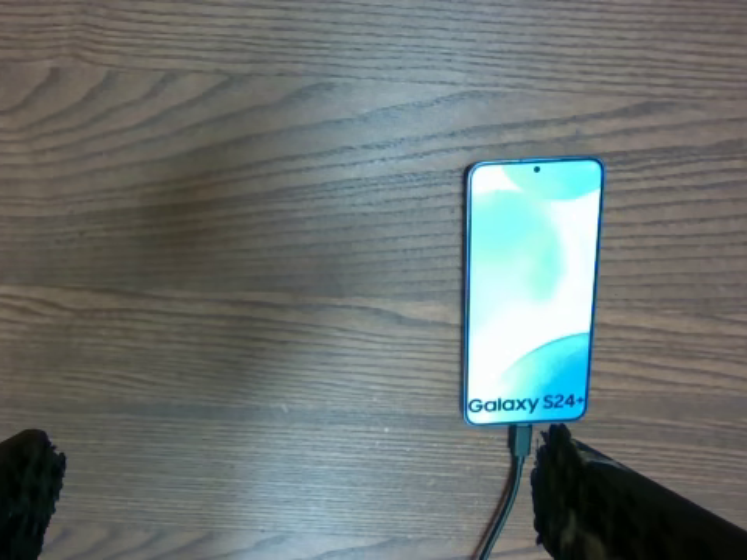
The phone is approximately 7.5 centimeters in width.
The longest measurement of the phone is around 15.6 centimeters.
